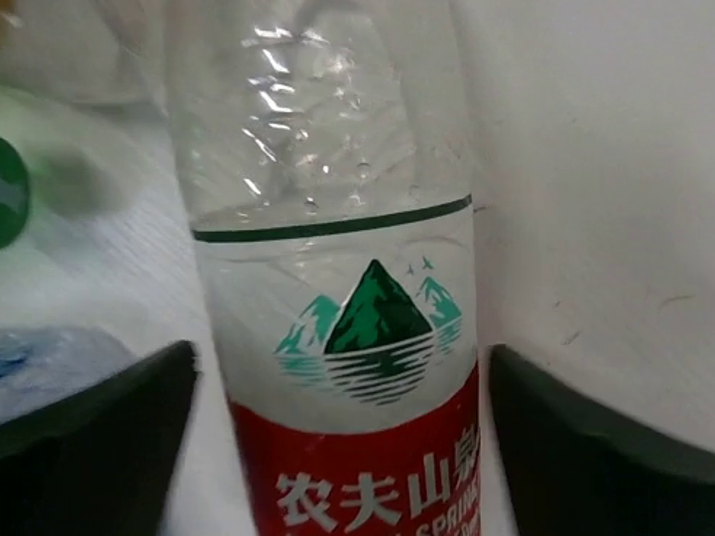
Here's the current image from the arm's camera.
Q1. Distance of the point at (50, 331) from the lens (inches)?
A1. 7.1 inches

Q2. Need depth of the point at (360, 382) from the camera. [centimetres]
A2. 10.7 centimetres

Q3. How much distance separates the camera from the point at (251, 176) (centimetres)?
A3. 10.7 centimetres

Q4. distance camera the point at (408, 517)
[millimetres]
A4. 115 millimetres

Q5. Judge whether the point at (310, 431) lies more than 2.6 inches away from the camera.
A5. yep

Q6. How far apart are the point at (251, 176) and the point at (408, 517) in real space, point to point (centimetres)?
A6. 7.4 centimetres

